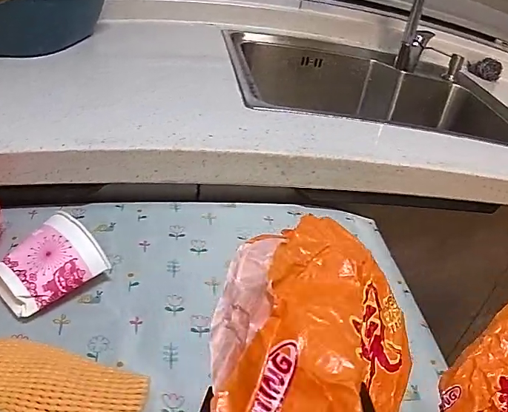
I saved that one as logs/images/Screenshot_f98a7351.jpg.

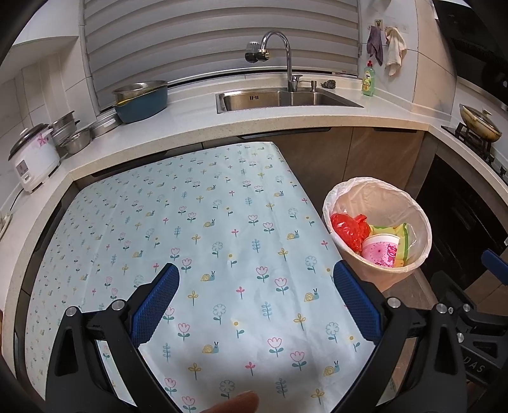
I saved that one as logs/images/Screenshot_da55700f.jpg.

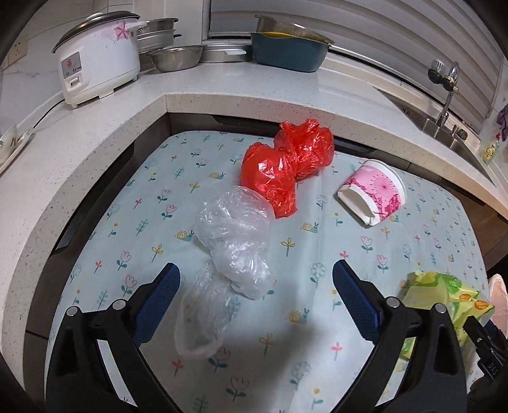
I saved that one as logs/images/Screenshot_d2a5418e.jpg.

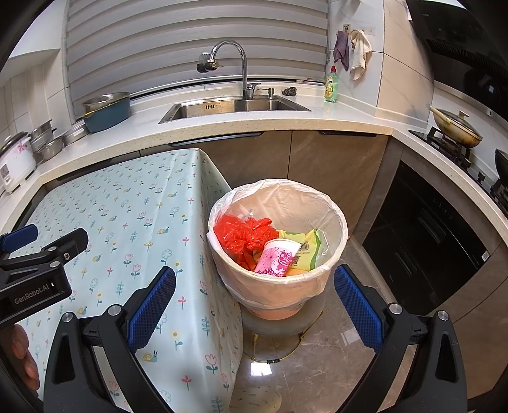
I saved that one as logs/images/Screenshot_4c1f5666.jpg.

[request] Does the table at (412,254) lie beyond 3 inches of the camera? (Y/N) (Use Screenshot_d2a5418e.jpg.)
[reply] Y
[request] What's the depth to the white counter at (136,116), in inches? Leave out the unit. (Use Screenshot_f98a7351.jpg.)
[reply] 20.0
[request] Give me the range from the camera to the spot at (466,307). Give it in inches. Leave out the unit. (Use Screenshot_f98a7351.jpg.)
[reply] 28.3
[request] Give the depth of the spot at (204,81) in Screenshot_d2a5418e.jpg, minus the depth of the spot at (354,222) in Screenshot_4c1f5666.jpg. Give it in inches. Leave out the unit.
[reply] -28.6
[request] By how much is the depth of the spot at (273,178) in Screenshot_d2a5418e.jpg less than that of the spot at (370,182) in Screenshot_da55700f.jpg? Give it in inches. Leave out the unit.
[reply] 8.0
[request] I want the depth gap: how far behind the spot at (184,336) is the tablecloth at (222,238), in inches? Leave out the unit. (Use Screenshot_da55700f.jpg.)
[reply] 4.3
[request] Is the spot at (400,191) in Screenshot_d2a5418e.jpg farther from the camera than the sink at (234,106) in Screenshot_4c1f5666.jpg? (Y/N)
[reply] N
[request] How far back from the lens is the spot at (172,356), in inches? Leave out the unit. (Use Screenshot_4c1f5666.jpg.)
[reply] 6.2
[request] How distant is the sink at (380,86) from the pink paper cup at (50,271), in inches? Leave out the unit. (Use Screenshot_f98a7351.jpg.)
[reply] 32.1
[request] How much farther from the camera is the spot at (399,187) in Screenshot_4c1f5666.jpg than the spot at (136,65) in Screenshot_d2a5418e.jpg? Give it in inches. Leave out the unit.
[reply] 15.1
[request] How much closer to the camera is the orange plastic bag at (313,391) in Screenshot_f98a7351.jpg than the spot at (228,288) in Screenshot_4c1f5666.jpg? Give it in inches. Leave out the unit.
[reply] 10.9
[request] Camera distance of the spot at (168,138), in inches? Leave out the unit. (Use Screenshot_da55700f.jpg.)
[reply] 19.0
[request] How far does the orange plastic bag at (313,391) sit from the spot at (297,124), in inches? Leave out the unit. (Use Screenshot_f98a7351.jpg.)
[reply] 18.8
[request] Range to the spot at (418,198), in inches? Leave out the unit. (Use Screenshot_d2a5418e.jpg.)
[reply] 10.2
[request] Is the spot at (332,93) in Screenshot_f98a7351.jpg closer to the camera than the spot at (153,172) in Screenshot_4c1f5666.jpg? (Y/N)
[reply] N
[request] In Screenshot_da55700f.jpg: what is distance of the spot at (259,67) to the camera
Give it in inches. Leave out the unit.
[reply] 35.3
